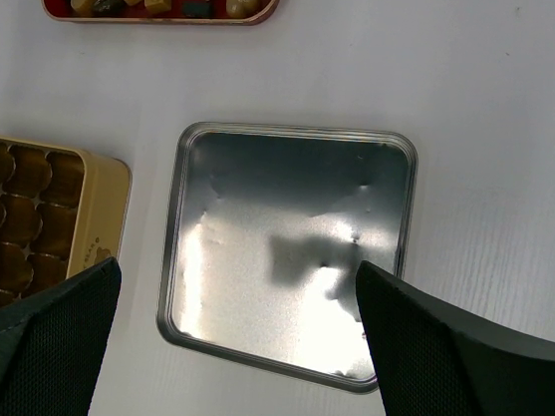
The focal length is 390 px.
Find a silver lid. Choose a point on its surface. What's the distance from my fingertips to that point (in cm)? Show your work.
Where the fingertips would meet: pixel (236, 269), depth ≈ 14.9 cm
Silver lid: pixel (292, 241), depth ≈ 30.1 cm
Forward = object depth − fingertip depth = 30.1 − 14.9 = 15.2 cm
Right of the fingertips ≈ 4.0 cm
Down from the fingertips ≈ -0.3 cm
Distance = √(forward² + right² + down²) = √(15.2² + 4.0² + (-0.3)²) = 15.7 cm
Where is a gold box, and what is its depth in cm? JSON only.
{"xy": [12, 222], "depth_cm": 33.5}
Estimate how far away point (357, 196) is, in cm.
28.6
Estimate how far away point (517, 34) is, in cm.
25.4
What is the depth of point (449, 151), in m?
0.266
